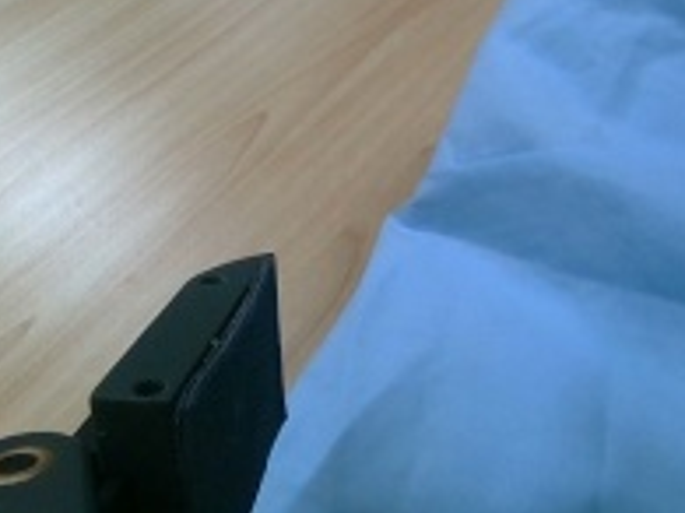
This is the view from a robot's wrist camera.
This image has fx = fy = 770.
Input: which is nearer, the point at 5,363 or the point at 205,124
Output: point at 5,363
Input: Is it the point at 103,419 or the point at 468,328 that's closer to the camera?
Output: point at 103,419
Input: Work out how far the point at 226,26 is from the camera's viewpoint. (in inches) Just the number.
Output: 10.0
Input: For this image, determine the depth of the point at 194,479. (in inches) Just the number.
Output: 2.9
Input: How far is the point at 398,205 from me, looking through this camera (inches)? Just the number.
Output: 7.4
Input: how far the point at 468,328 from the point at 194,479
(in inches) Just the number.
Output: 3.6
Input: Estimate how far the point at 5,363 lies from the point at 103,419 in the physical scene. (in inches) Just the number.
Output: 5.4
